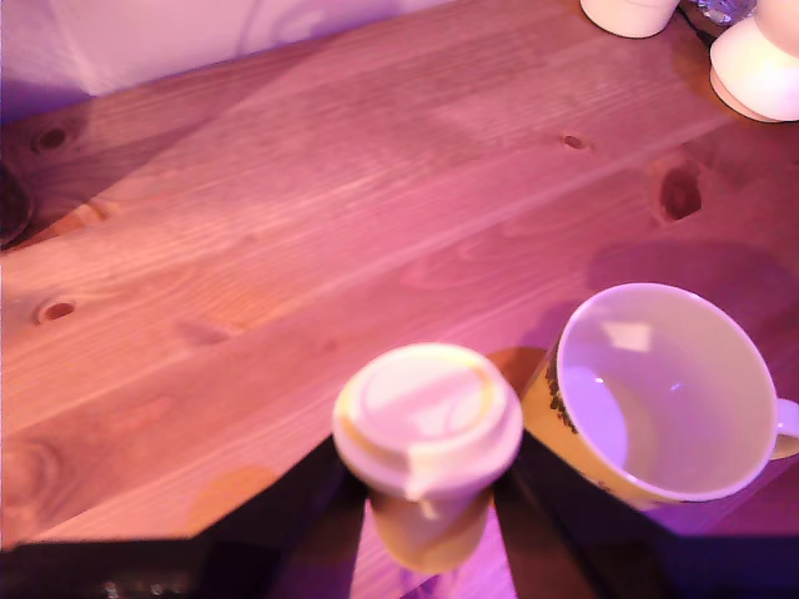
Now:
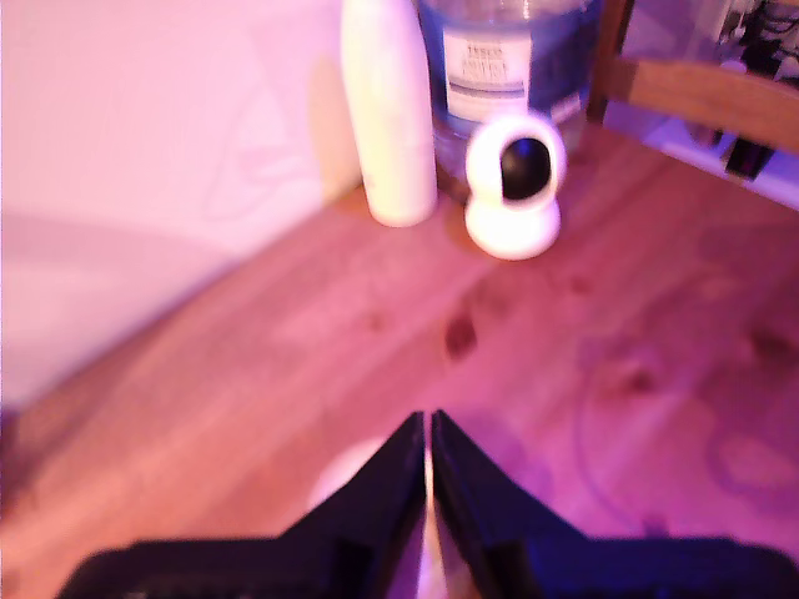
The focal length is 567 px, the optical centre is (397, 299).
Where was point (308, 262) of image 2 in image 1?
[494, 40]
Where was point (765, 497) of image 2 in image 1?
out of view
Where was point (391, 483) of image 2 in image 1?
on the gripper
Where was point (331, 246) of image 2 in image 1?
[525, 29]
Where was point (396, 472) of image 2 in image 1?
on the gripper
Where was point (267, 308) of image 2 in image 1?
[435, 79]
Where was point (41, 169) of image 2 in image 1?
out of view
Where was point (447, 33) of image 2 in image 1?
out of view
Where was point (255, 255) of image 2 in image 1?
[423, 8]
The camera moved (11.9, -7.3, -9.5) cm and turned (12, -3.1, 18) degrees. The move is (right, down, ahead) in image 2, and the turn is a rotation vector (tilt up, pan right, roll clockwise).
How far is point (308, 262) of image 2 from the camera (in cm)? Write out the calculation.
Same point in image 1: (494, 40)
Lens distortion: small
Corrected for the turn = (494, 40) rotated by (-12, 3.1, -18) degrees = (455, 150)
Shift in x = 455 - 308 = 147 px
Pixels from centre = 455 - 397 = 58 px
Depth = (focal length * move right - pixels from centre * move ahead) / shift = (567 * 11.9 - 58 * (-9.5)) / 147 = (6747.3 - (-551)) / 147 = 7298.3 / 147 = 49.6 cm
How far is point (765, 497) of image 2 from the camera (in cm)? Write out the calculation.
Same point in image 1: out of view, so can't triangulate
Depth ~ 33.8 cm
